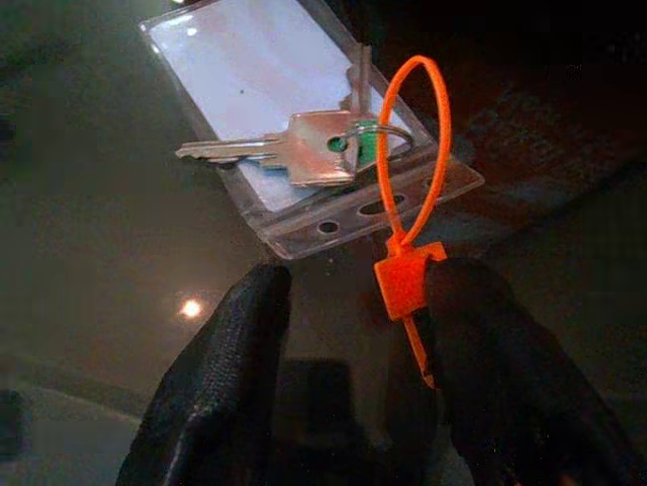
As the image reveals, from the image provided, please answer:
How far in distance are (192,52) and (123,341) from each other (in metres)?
0.107

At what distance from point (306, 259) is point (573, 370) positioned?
7.5cm

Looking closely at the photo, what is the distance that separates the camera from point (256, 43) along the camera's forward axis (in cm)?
15.4

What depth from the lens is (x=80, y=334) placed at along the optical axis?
0.112 m

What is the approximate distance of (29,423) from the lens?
103 millimetres

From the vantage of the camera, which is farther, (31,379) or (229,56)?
(229,56)

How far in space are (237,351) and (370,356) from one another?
2.08 inches

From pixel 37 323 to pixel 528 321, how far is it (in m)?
0.123

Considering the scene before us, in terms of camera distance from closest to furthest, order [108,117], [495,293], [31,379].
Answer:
1. [495,293]
2. [31,379]
3. [108,117]

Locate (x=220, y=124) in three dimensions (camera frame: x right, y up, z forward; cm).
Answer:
(-3.5, 3.9, 14.0)

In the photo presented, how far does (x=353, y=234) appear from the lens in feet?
0.402

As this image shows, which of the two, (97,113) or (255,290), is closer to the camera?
(255,290)

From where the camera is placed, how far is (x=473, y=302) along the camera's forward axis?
8.0 cm

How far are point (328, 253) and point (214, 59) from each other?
0.286 ft

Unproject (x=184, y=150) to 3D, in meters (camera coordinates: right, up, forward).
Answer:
(-0.045, 0.029, 0.132)

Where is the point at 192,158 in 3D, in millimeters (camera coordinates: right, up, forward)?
(-43, 27, 136)

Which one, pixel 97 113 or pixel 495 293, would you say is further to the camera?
pixel 97 113

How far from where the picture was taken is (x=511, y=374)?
2.56 inches

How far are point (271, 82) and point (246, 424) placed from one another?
11.9cm

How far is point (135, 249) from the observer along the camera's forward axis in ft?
0.408

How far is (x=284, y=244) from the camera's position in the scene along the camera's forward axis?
0.123 metres

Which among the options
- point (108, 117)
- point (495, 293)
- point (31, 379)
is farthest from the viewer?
point (108, 117)

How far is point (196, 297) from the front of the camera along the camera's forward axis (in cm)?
11.9
